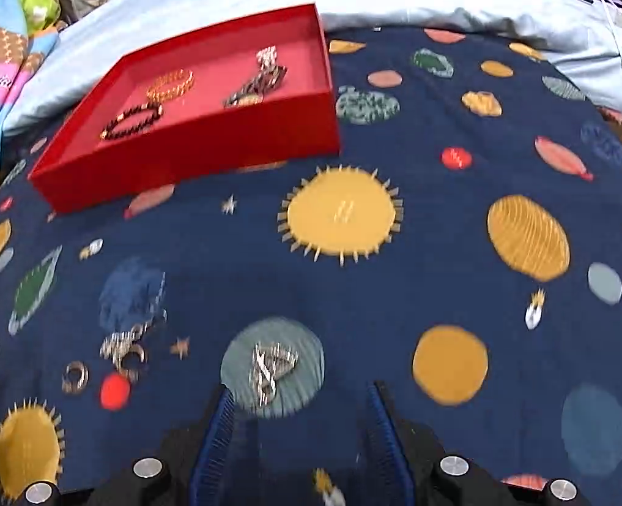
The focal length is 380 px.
The point at (178, 285) vs the point at (505, 404), which is nearer the lens? Pretty sure it's the point at (505, 404).
How far is the point at (273, 20) to the tray at (206, 147)? In centimetres, please. A rough figure will do. About 24 centimeters, straight-line.
depth from camera for the tray at (206, 147)
In centimetres, please. A rough figure will do. Estimated at 24 centimeters.
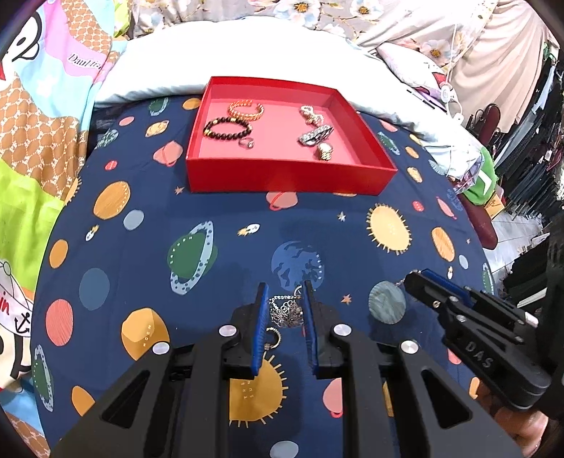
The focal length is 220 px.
The point at (365, 252) vs the point at (438, 128), which is nearer the lens? Pretty sure it's the point at (365, 252).
How far is the navy planet-print bedspread at (219, 249) to the point at (463, 221)? In centimetres, please. A rough figure will do. About 42 centimeters, straight-line.
depth from camera for the navy planet-print bedspread at (219, 249)
In centimetres, please. A rough figure will do. Estimated at 20 centimeters.
